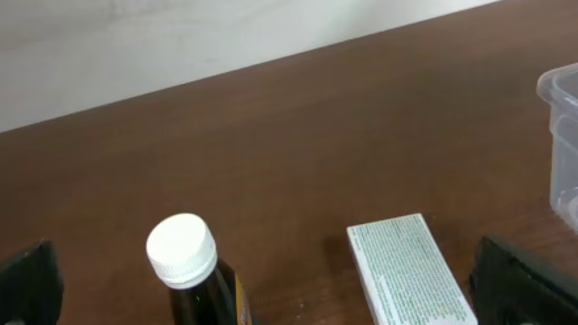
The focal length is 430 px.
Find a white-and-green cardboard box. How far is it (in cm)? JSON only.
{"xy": [421, 312], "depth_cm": 22.9}
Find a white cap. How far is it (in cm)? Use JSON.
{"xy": [180, 241], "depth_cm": 17.3}
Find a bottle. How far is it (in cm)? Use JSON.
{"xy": [211, 313], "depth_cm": 18.6}
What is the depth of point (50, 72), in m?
0.625
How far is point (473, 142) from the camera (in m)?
0.379
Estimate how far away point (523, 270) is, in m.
0.077
